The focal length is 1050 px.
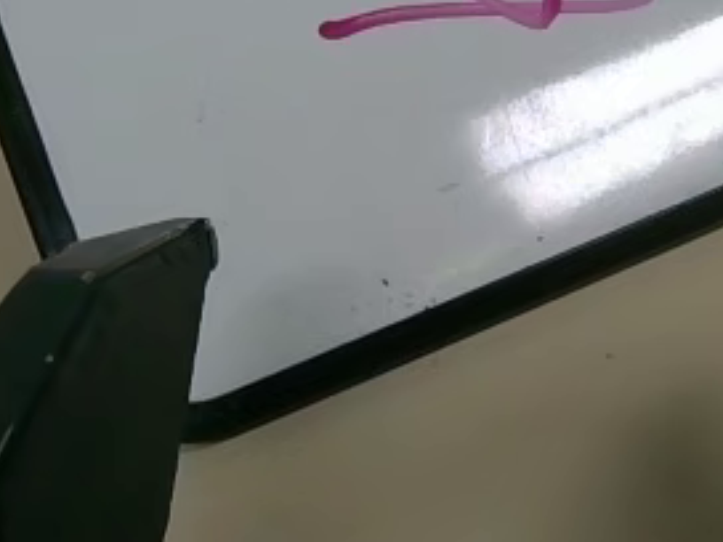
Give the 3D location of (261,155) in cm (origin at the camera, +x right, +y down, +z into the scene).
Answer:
(-1.3, -1.6, 14.1)

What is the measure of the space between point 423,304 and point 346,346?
1.1cm

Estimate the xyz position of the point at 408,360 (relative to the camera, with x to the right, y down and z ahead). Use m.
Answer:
(0.007, 0.012, 0.144)

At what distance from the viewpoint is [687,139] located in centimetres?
14.3

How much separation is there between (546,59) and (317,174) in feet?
0.120

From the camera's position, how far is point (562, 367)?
0.145 m

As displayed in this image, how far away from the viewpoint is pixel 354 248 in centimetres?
13.9

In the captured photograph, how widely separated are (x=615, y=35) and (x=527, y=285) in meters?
0.040

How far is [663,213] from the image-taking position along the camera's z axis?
0.141m

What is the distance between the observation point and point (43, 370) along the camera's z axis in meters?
0.069

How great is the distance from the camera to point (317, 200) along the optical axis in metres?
0.140

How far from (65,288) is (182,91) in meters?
0.070

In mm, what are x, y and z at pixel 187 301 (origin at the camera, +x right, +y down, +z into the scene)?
(-16, 3, 99)

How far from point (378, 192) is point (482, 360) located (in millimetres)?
28

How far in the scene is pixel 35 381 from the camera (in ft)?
0.225

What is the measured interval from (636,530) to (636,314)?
3.2cm

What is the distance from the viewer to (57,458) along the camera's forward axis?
70 mm

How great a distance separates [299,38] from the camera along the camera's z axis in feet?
0.476
